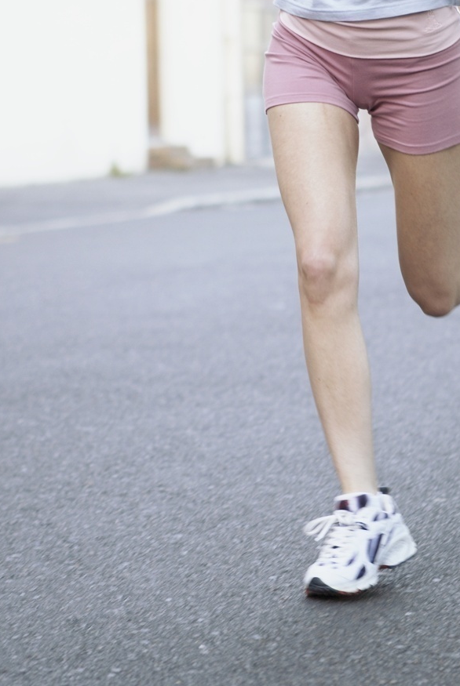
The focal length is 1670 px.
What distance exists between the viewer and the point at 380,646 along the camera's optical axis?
3.07m

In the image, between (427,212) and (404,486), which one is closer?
(427,212)

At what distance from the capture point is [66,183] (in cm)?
2077

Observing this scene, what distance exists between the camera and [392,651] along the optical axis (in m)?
3.04

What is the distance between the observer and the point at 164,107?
83.3 feet

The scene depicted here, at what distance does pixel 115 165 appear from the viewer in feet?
76.9

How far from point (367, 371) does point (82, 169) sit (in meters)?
19.5

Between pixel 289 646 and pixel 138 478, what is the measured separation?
143 centimetres

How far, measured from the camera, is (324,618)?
3257 millimetres

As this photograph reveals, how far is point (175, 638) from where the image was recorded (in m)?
3.13

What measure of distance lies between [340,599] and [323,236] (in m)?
0.73

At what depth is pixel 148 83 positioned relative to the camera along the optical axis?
1010 inches

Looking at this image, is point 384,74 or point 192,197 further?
point 192,197

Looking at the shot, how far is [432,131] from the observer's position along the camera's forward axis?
11.7 feet

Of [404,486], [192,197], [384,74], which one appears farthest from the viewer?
[192,197]

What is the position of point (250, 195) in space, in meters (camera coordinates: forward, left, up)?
(17.79, -0.22, 1.57)

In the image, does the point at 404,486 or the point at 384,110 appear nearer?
the point at 384,110

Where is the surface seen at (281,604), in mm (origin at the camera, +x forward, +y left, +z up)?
(3342, -100, -513)

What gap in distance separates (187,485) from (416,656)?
4.67 ft

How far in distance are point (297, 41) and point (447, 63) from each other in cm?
32

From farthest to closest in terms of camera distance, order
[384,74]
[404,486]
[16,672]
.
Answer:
[404,486] → [384,74] → [16,672]

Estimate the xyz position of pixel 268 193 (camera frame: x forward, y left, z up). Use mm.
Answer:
(18176, -424, 1630)

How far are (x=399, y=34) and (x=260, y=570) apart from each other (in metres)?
1.17
